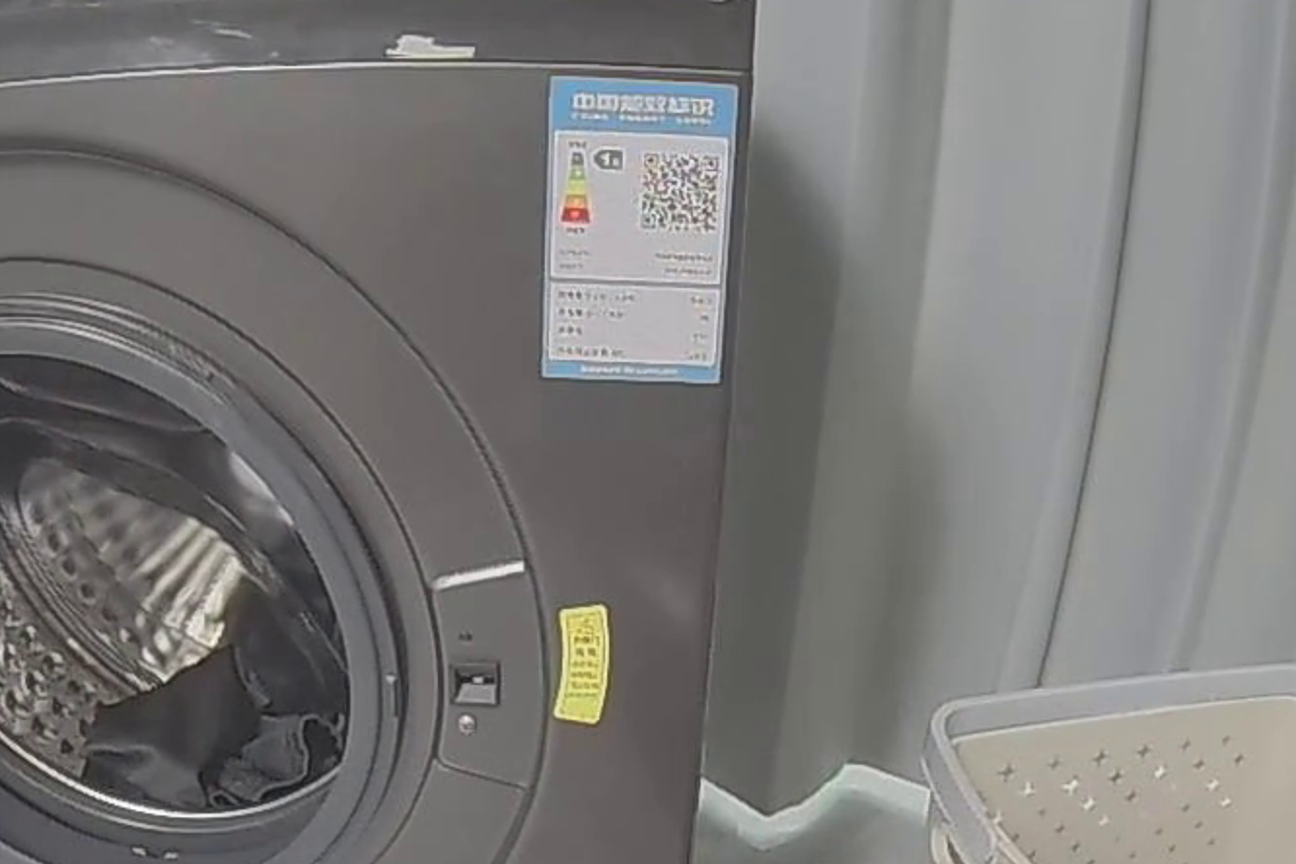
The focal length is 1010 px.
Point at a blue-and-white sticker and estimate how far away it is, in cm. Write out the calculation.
Location: (645, 154)
Endpoints: (633, 379), (645, 80)
Size in the image = sqrt((645 - 633)**2 + (379 - 80)**2) = 299 px
Real size ~ 11.0 cm
Distance = focal length * real size / size in the image = 1010 * 11.0 / 299 = 37.2 cm
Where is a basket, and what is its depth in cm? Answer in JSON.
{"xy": [1267, 808], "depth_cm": 71.0}
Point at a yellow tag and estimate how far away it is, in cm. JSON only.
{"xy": [580, 621], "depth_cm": 41.7}
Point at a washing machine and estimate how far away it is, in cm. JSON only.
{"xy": [113, 506], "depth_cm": 73.3}
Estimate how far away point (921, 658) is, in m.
1.08
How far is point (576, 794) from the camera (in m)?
0.45
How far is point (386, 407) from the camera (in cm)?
39.7
